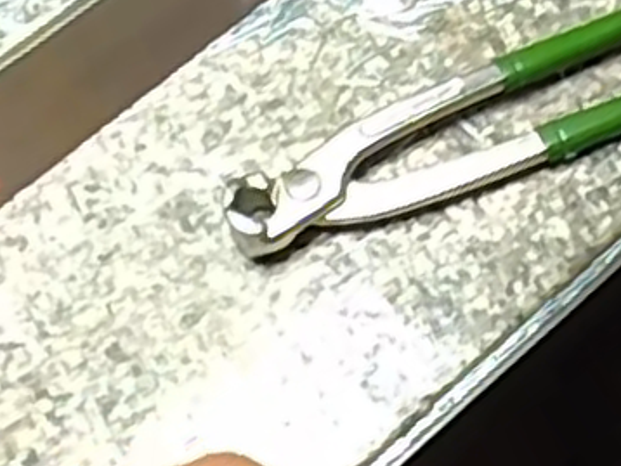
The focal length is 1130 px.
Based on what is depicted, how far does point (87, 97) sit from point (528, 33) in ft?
0.512

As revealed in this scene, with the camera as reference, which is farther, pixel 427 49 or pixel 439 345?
pixel 427 49

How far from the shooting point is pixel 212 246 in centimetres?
37.1

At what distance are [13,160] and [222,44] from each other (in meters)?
0.081

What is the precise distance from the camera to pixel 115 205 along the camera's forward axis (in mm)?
383

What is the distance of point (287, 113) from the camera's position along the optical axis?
39.4 centimetres

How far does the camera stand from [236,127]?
392 millimetres

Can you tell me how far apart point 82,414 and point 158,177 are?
0.082m

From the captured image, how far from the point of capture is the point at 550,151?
0.368m

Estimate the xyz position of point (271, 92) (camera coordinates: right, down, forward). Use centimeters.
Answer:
(-1.4, -4.9, 39.8)

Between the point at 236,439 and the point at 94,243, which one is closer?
the point at 236,439

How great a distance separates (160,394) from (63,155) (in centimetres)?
9.4

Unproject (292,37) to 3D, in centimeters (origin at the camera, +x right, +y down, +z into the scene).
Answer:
(-0.7, -7.1, 41.0)

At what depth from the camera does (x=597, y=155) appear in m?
0.374

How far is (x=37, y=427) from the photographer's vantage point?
0.349 metres

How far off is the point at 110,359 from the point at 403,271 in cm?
9.2

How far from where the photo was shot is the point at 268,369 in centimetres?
35.0

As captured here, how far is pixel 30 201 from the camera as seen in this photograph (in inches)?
15.21

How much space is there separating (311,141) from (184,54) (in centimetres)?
5.7

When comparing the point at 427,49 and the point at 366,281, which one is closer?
the point at 366,281

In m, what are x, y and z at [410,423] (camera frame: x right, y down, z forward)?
(0.030, 0.056, 0.339)
